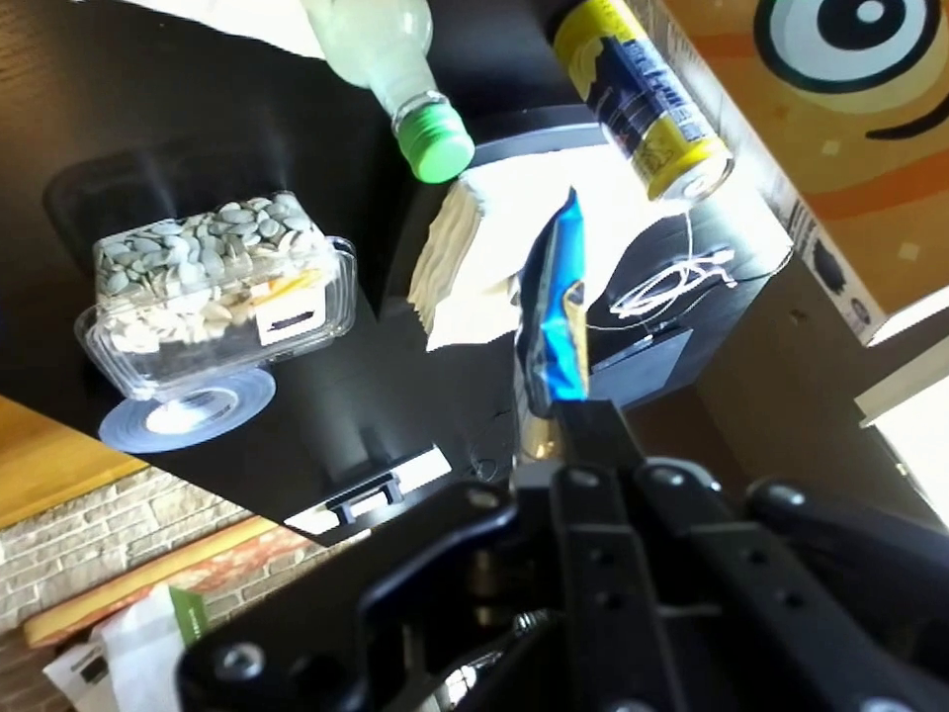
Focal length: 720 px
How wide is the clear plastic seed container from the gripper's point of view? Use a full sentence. The span of the clear plastic seed container from edge to edge is 190 millimetres.
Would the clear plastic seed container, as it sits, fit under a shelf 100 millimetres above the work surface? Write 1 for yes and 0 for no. 1
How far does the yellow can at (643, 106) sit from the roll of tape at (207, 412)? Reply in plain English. Straight-line distance, the roll of tape at (207, 412) to the yellow can at (643, 106): 475 millimetres.
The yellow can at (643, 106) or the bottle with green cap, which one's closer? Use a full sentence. Measured from the camera, the closer of the bottle with green cap and the yellow can at (643, 106) is the bottle with green cap.
